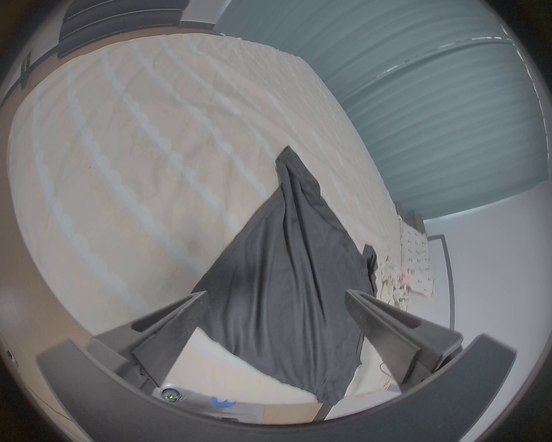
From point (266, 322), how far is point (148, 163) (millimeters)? Roughly 263 mm.
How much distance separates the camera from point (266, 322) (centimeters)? I'd estimate 19.0 cm.
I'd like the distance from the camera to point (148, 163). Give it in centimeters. Roughly 14.1 cm from the viewpoint.
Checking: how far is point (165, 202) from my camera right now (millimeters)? Its depth is about 150 mm.
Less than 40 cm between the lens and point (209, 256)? yep
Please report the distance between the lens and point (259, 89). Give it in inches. About 11.8 in from the camera.
